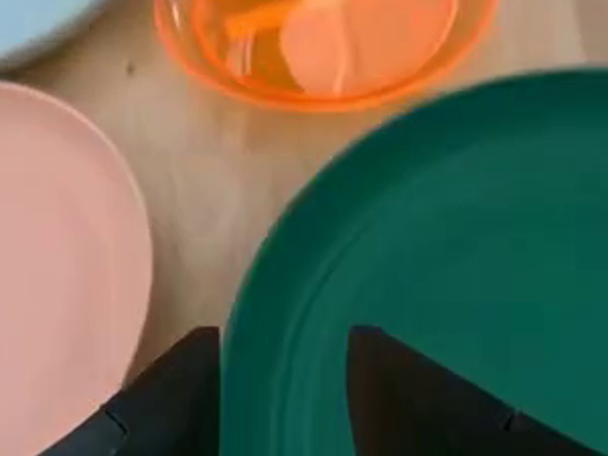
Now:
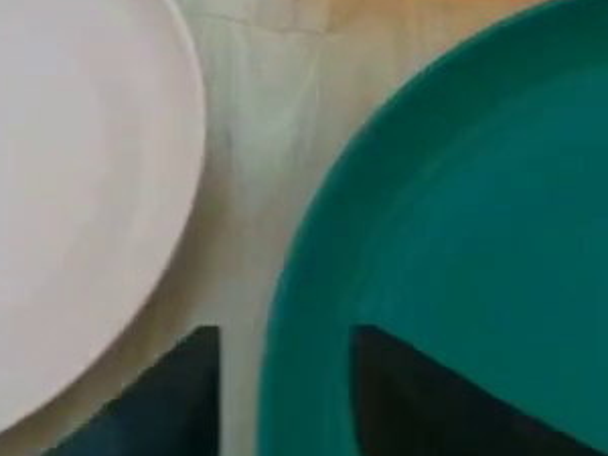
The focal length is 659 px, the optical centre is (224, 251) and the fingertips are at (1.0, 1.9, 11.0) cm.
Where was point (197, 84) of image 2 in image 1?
[141, 208]
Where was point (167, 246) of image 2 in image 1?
[133, 340]
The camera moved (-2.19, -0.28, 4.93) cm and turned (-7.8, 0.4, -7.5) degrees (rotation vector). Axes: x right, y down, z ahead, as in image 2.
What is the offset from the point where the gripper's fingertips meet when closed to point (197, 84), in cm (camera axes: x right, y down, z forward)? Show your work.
Same point in image 1: (141, 208)
Lens distortion: small
With the camera's turn undone = (141, 208) rotated by (7.8, -0.4, 7.5) degrees = (147, 106)
Shift in x = 147 - 197 = -50 px
Pixels from centre = 147 - 224 = -77 px
Depth = (focal length × move right - pixels from centre × move ahead) / shift = (659 × (-2.19) - (-77) × 4.93) / (-50) = (-1443.21 - (-379.61)) / (-50) = -1063.6 / (-50) = 21.3 cm
Right of the camera = (x - centre x) × depth / focal length = (197 - 224) × 21.3 / 659 = -0.9 cm
Down from the camera = (y - centre y) × depth / focal length = (84 - 251) × 21.3 / 659 = -5.4 cm
From the fingertips = (right, down, depth) - fingertips = (-0.9, -5.4, 21.3) - (1.0, 1.9, 11.0) = (-1.9, -7.3, 10.3) cm
Would the fingertips close on that exact spot? no
